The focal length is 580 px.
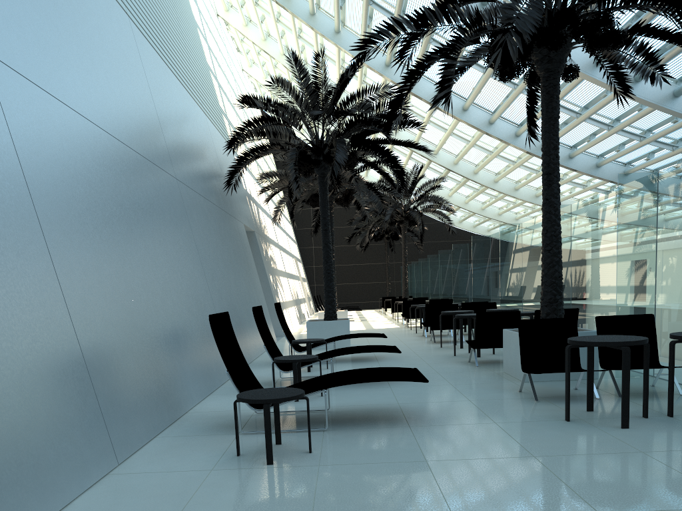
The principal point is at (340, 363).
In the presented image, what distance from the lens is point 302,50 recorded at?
76.1ft

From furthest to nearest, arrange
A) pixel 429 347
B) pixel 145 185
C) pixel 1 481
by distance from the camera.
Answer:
pixel 429 347, pixel 145 185, pixel 1 481

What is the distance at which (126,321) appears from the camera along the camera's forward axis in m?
5.64

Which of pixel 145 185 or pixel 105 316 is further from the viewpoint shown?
pixel 145 185

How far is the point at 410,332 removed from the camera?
17.3 meters

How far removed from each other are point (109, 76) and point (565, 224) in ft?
24.8

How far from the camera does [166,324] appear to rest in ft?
22.3

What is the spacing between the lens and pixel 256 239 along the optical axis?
57.2ft

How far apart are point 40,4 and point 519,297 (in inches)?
413

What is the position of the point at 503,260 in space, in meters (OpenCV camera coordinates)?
(3.67, -2.33, 13.13)

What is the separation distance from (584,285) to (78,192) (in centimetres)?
792

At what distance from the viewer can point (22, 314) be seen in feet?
12.7

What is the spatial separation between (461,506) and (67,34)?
6.23 meters

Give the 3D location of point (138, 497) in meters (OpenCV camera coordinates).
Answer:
(-1.37, 0.90, 3.91)

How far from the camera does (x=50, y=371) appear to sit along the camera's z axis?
404 centimetres

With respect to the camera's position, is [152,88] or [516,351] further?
[152,88]

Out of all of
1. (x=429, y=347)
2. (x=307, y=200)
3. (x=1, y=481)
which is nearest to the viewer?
(x=1, y=481)

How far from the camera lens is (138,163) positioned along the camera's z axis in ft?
24.4

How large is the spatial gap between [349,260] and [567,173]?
1794 cm

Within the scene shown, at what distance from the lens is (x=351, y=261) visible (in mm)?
38031

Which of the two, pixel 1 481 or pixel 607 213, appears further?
pixel 607 213

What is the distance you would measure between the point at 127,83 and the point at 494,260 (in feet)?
34.1

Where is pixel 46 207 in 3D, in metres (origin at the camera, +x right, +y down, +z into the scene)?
(-2.34, -1.24, 4.61)
